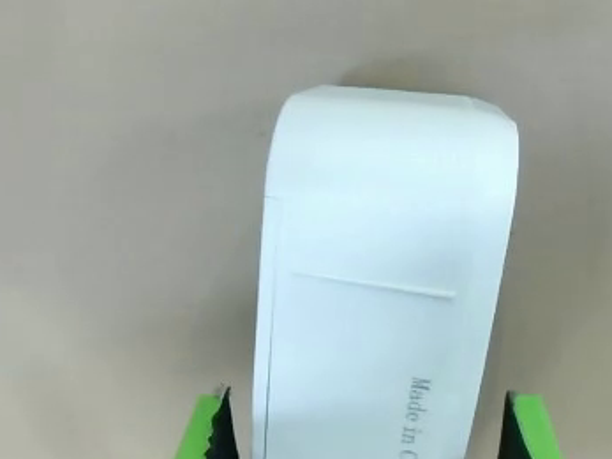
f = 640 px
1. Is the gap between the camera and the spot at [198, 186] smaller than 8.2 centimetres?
Nope
